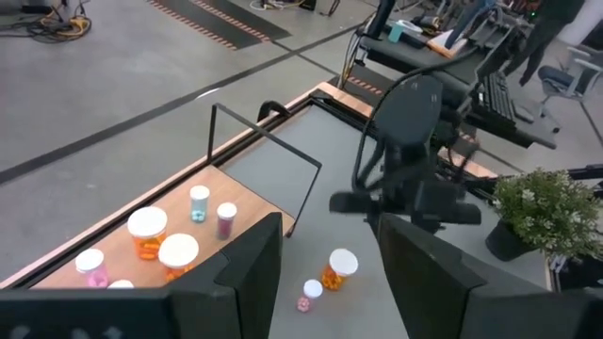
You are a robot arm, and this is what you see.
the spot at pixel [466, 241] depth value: 621 mm
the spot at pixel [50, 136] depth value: 1545 mm
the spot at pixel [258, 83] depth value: 2227 mm
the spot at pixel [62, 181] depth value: 1398 mm
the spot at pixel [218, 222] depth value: 446 mm
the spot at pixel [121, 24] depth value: 2353 mm
